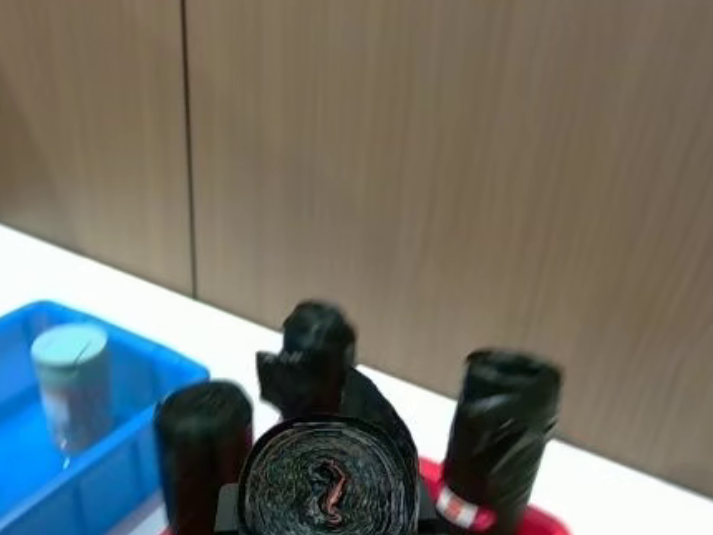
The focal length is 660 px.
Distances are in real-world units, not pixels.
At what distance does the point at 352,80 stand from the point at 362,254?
139mm

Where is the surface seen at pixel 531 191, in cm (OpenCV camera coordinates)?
(11.9, -5.2, 45.9)

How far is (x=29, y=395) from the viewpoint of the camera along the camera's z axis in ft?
1.612

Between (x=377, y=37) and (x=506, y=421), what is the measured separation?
0.298 metres

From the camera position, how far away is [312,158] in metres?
0.533

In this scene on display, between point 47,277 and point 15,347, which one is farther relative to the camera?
point 47,277

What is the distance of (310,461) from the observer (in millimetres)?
137

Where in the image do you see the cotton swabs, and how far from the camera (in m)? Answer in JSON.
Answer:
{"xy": [72, 385], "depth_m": 0.415}

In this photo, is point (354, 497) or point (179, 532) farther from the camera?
point (179, 532)

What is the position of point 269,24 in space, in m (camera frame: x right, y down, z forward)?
(-0.068, -0.188, 0.508)

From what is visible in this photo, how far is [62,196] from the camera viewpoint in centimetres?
69.9

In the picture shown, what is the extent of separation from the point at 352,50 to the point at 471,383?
285mm

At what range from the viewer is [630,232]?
439mm

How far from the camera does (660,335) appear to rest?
453mm

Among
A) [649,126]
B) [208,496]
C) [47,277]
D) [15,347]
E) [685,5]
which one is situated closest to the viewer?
[208,496]

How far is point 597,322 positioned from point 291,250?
0.846 ft

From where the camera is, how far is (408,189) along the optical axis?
19.85 inches

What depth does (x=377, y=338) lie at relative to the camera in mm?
570
